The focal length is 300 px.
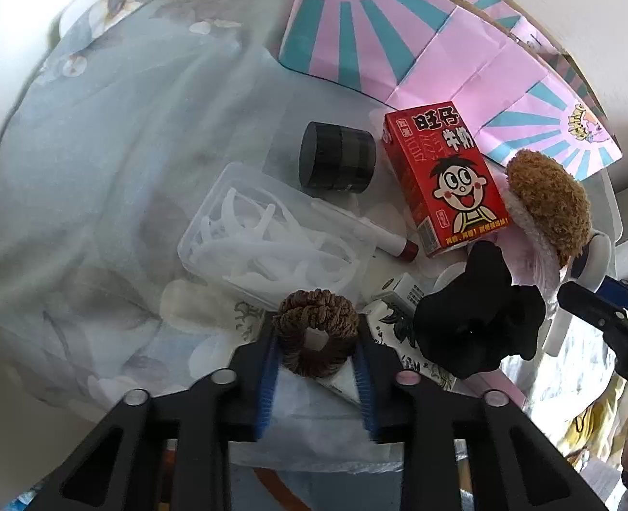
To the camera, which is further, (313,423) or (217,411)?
(313,423)

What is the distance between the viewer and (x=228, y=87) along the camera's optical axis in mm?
181

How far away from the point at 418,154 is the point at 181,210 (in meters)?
0.142

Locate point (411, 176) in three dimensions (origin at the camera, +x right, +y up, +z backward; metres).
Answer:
(0.060, 0.049, -0.173)

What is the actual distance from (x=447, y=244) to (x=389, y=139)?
7.9 centimetres

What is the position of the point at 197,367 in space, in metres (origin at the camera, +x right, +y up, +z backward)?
(-0.055, -0.052, -0.124)

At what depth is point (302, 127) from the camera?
0.606ft

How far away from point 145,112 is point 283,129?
0.312 ft

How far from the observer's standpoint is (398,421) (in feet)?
0.216

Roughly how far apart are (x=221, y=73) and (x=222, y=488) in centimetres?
23.7

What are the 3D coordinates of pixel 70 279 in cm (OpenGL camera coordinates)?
(-13.0, -1.0, -11.8)

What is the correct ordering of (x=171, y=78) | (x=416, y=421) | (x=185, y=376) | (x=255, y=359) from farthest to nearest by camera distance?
(x=171, y=78) > (x=185, y=376) > (x=255, y=359) > (x=416, y=421)

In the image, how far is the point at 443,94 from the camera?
7.34 inches

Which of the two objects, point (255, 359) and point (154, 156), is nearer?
point (255, 359)

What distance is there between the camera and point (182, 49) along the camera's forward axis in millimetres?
184

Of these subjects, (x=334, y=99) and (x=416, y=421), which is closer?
(x=416, y=421)

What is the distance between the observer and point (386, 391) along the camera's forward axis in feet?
0.248

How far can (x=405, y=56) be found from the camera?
16.7cm

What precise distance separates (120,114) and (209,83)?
67mm

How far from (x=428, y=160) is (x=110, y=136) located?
0.663 feet

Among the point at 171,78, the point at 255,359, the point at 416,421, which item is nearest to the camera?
the point at 416,421

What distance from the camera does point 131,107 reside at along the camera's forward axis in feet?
0.508

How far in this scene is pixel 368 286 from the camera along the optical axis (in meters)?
0.167
